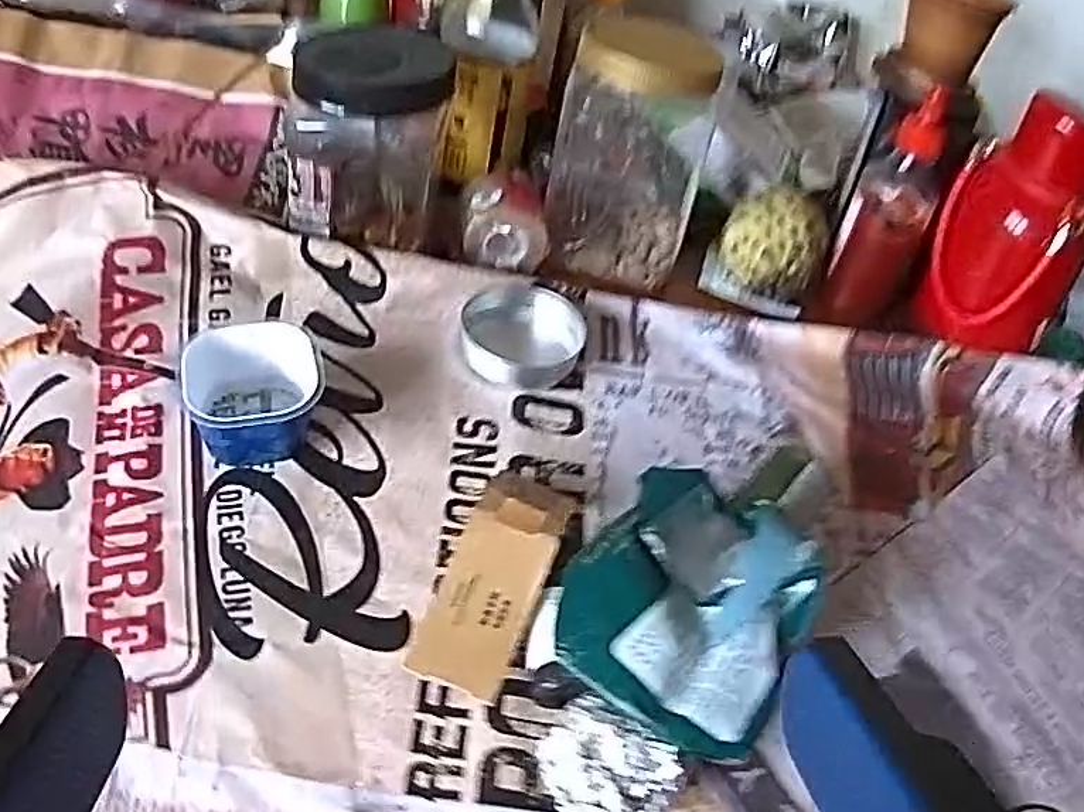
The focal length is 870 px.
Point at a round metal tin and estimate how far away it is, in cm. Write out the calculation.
Position in the image: (521, 331)
Edges: (460, 335), (587, 335)
Span in pixels = 587 - 460 = 127 px
Actual span ~ 7.3 cm
Depth = focal length * actual span / span in pixels = 870 * 7.3 / 127 = 50.0 cm
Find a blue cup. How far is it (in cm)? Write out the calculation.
Position in the image: (249, 391)
Edges: (243, 322), (265, 465)
Span in pixels = sqrt((265 - 243)**2 + (465 - 322)**2) = 145 px
Actual span ~ 7.4 cm
Depth = focal length * actual span / span in pixels = 870 * 7.4 / 145 = 44.4 cm
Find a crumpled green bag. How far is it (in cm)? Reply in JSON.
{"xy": [681, 617], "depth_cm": 32.3}
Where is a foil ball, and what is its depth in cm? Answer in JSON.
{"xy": [609, 763], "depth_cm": 29.6}
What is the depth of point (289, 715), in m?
0.336
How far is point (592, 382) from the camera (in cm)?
48.6
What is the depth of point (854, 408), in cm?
49.2
